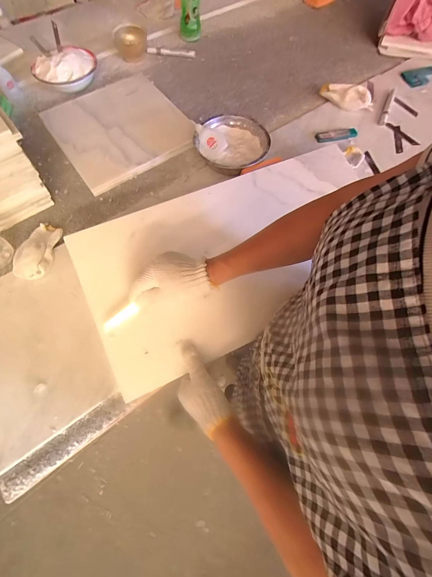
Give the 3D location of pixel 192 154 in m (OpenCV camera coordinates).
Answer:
(-0.060, -0.318, 0.598)

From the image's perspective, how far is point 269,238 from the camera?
14.35 inches

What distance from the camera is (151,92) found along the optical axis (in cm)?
66.2

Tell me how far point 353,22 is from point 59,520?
200.1 centimetres

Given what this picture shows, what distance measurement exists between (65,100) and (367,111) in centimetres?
78.7

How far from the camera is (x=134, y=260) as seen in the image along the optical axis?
1.449 ft

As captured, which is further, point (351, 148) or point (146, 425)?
point (146, 425)

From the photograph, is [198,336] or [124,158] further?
[124,158]

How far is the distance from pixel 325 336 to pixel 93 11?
125.7 cm

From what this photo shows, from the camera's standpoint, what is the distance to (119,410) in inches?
15.78

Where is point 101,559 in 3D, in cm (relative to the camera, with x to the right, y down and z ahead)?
(-40.8, 94.6, 88.1)

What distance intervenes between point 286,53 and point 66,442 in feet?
3.678

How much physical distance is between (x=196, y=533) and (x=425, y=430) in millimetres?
1185

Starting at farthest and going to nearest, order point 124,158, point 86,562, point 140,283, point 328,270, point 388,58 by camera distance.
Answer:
point 86,562 → point 388,58 → point 124,158 → point 140,283 → point 328,270

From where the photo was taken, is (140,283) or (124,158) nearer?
(140,283)

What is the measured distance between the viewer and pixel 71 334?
0.405 meters

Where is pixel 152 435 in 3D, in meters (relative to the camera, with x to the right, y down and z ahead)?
(-0.266, 0.597, 1.035)

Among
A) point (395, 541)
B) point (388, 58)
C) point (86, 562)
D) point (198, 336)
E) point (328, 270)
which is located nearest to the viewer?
point (395, 541)

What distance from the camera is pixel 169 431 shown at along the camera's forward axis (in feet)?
3.449

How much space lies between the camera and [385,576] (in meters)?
0.144

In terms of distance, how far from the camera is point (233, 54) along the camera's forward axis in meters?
0.771

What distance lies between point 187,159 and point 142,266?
1.025ft

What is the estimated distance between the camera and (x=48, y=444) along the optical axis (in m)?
0.368
